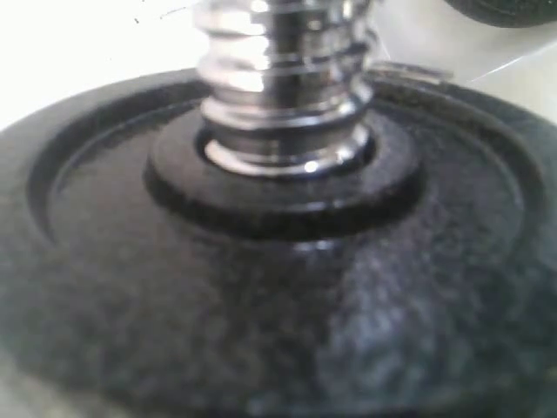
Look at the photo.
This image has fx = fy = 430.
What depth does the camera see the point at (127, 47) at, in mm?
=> 185 millimeters
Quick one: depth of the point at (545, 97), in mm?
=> 191 millimeters
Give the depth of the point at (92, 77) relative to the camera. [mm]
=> 185 millimeters
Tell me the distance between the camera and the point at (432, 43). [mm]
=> 186 millimeters
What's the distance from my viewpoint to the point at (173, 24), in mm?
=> 185 millimeters
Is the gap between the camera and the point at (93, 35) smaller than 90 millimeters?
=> no
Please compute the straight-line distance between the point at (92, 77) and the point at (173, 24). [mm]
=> 41 millimeters
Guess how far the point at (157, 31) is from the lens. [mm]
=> 185 millimeters
